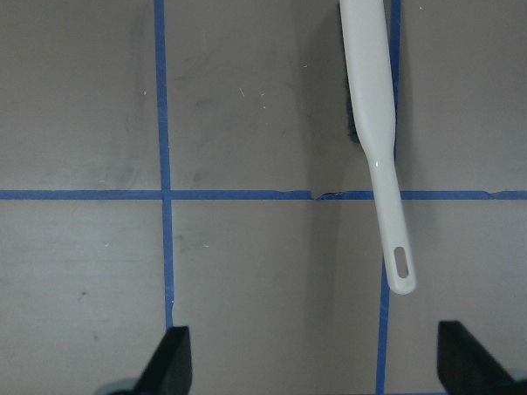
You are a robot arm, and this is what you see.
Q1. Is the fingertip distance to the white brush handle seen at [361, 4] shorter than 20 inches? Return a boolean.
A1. True

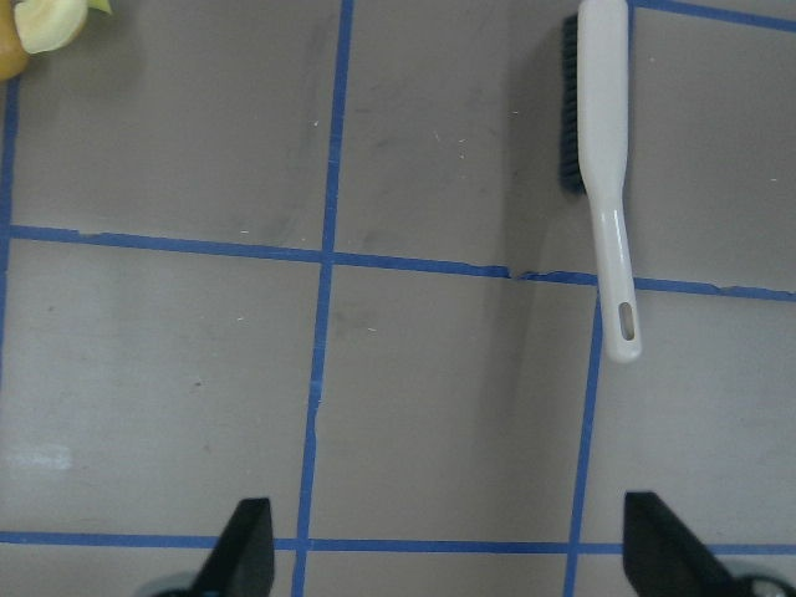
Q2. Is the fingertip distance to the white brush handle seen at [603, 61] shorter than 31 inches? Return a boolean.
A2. True

